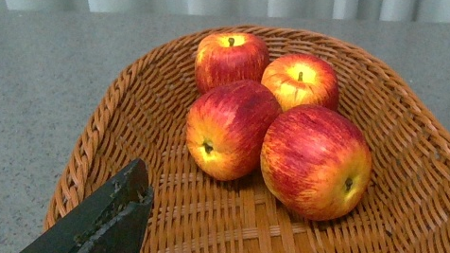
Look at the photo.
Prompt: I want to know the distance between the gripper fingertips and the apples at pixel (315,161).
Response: That's about 12.5 cm.

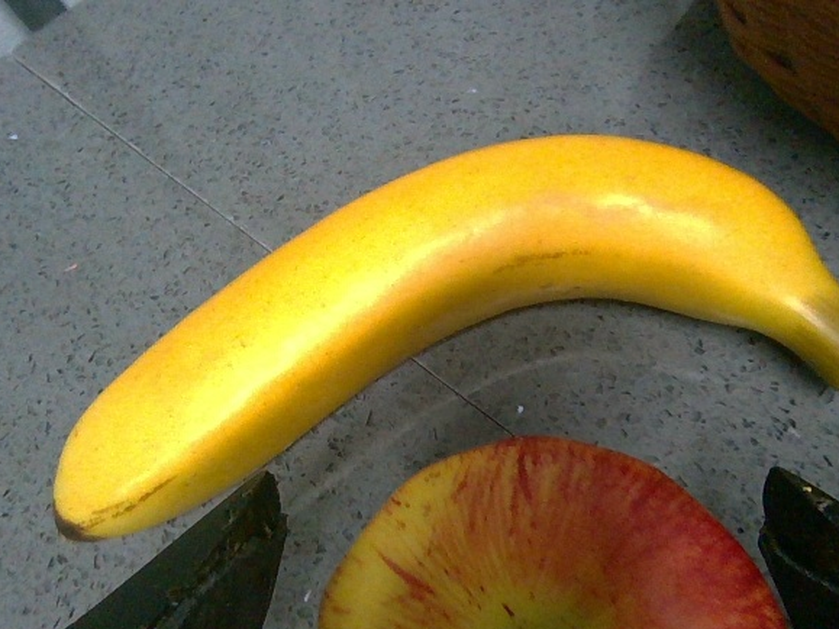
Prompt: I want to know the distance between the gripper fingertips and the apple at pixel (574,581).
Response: That's about 2.9 cm.

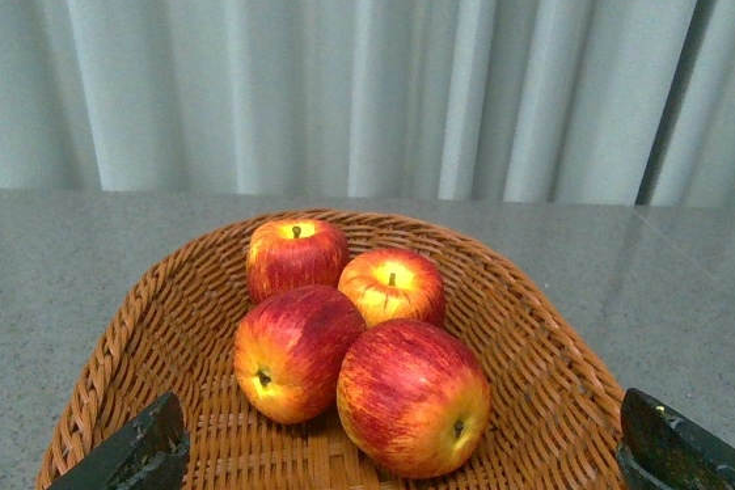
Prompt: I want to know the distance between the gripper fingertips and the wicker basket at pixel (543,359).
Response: That's about 19.7 cm.

